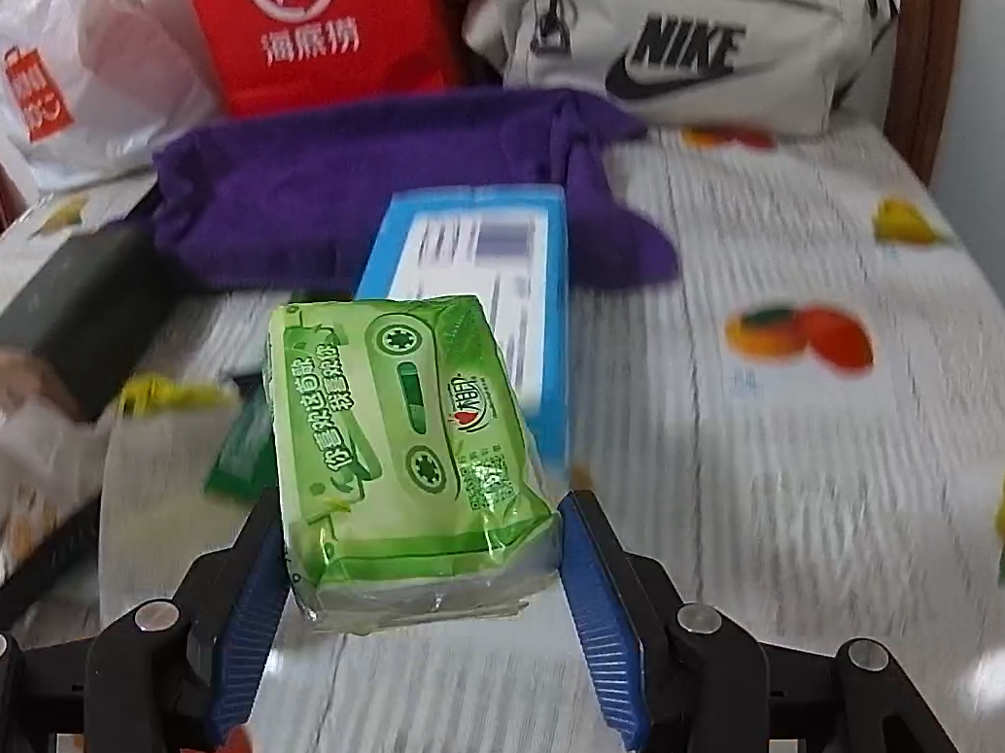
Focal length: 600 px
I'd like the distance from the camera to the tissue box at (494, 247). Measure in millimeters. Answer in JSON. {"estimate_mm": 255}
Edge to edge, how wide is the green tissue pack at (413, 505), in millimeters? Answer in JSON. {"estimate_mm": 50}
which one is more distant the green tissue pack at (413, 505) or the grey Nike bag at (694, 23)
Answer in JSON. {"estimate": "grey Nike bag"}
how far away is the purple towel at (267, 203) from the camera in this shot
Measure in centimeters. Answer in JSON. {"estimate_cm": 44}
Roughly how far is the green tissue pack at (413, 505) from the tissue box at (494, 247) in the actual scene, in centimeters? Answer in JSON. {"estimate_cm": 17}
